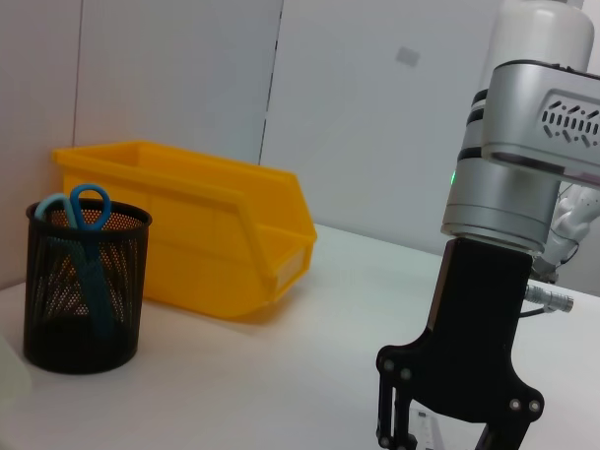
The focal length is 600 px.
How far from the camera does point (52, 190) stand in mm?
552

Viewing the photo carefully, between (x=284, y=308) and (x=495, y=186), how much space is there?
0.323m

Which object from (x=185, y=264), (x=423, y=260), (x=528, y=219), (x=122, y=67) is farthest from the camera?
(x=423, y=260)

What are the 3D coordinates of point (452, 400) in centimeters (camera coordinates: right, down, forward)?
(7.4, 8.5, 29.5)

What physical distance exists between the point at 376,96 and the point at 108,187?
1.526ft

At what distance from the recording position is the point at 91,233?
1.258 ft

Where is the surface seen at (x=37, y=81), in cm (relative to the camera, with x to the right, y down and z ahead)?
(-22.0, -12.1, 50.7)

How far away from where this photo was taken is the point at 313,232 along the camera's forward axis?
2.001ft

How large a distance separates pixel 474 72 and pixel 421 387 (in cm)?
61.8

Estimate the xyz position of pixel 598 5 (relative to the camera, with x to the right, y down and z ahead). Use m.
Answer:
(1.094, -0.807, 2.230)

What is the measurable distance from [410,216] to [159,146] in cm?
39.8

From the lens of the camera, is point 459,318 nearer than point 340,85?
Yes

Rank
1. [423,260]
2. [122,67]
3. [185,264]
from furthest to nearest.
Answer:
1. [423,260]
2. [122,67]
3. [185,264]

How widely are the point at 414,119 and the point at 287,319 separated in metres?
0.416

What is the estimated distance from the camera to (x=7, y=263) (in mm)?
522

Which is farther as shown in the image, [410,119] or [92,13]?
[410,119]

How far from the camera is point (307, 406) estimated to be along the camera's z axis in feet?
1.378

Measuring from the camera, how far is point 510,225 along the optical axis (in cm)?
28.8

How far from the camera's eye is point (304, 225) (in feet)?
2.005

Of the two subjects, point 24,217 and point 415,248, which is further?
point 415,248

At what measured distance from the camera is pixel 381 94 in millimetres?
860

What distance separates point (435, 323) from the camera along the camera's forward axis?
295 millimetres

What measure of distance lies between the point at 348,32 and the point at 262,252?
0.482 meters
